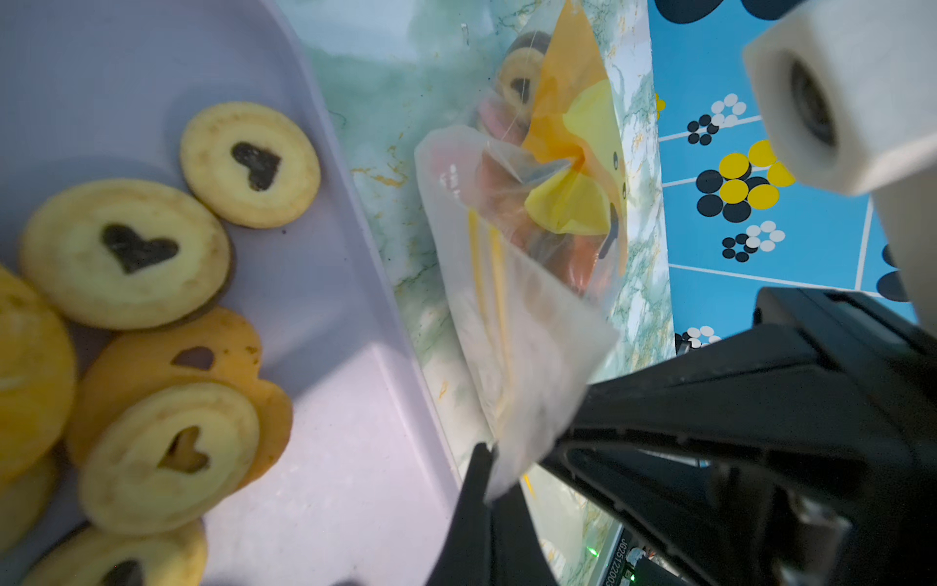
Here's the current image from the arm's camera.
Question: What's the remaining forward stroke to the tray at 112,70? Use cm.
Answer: The tray at 112,70: 2.3 centimeters.

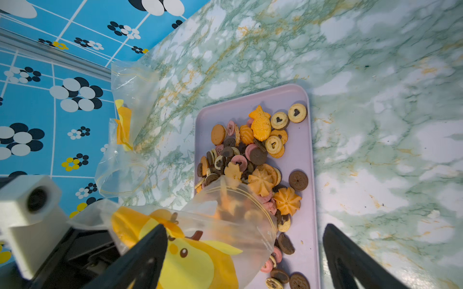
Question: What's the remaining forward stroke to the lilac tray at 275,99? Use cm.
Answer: The lilac tray at 275,99: 23.7 centimeters.

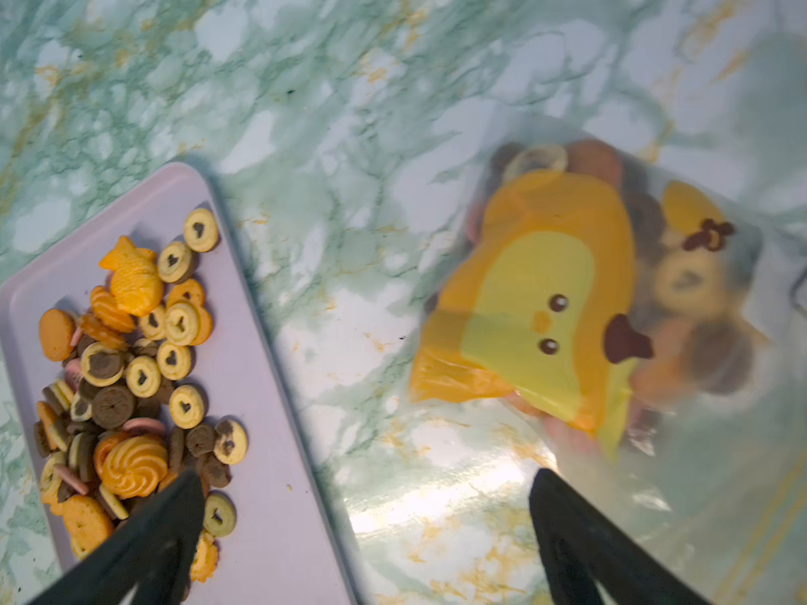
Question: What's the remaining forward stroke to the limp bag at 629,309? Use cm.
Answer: The limp bag at 629,309: 5.8 centimeters.

